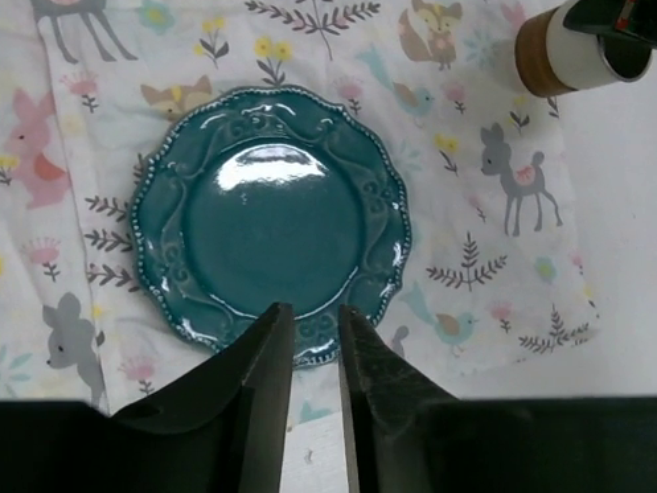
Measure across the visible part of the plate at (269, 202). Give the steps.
Physical size ≈ 20.3 cm
Edge pixels: (137, 195), (409, 248)
Apparent size = √((409 − 137)² + (248 − 195)²) = 277 px
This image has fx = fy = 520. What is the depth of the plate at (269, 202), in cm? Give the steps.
Distance from the camera = focal length × physical size / apparent size = 520 × 20.3 / 277 = 38.1 cm
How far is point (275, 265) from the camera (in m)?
0.384
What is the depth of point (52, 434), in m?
0.034
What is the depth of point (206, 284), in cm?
36.5
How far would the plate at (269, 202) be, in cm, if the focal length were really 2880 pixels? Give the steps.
Distance from the camera = focal length × physical size / apparent size = 2880 × 20.3 / 277 = 211.1 cm
